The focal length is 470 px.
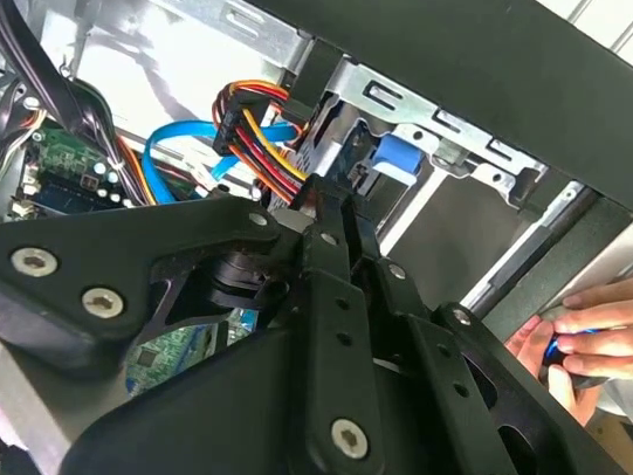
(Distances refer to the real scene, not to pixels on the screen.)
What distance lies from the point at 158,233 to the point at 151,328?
0.020 m

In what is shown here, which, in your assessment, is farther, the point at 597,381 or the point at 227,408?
the point at 597,381

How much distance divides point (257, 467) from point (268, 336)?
0.087ft

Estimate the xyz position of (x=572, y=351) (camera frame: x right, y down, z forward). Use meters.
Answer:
(0.221, 0.099, 0.405)

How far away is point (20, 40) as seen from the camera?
0.164 metres

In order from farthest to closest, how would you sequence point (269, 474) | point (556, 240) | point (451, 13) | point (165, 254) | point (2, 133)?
point (2, 133), point (556, 240), point (451, 13), point (165, 254), point (269, 474)

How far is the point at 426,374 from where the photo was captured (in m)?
0.085

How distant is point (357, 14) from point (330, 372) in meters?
0.099

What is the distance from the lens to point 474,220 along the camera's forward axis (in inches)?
9.14

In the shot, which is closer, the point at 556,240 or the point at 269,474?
the point at 269,474

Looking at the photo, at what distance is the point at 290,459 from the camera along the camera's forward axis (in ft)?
0.205

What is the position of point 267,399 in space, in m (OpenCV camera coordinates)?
(-0.008, 0.025, 0.071)

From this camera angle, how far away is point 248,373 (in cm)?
7.4

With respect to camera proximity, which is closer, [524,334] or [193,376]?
[193,376]

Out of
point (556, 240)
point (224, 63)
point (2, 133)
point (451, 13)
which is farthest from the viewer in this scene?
point (224, 63)

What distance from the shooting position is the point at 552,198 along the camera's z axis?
0.543 ft

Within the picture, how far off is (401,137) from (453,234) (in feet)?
0.343

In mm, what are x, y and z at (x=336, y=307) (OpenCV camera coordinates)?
(4, 13, 89)

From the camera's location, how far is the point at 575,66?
137 mm

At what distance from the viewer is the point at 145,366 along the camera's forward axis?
426mm

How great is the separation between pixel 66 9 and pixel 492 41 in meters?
0.200

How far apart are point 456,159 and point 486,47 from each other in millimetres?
45

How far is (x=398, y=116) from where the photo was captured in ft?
0.482
